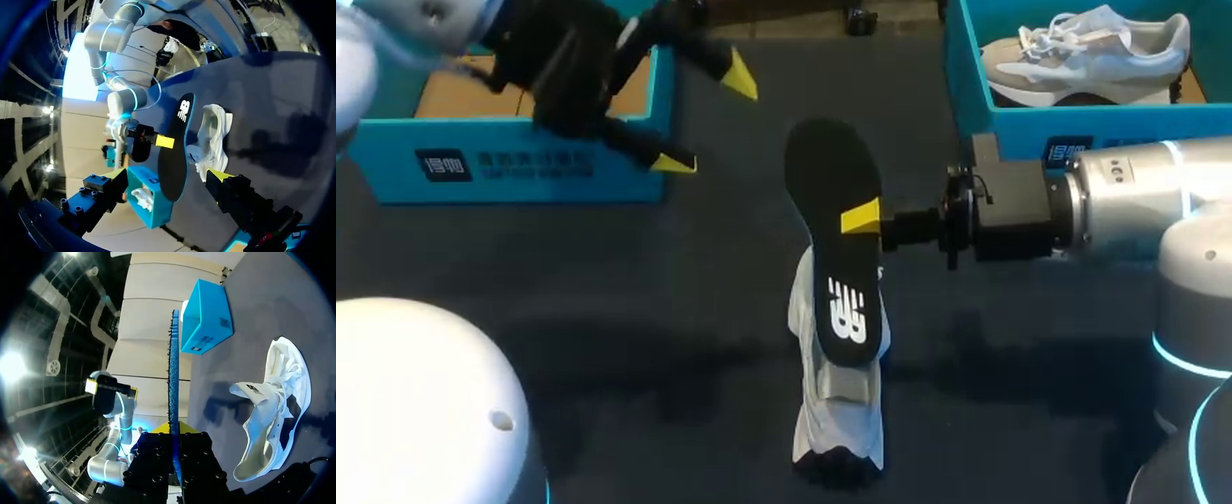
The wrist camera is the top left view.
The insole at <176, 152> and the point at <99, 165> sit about 2.58 m from each other.
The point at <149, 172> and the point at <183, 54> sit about 2.05 m from each other.
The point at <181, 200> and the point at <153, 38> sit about 2.97 m from each other.
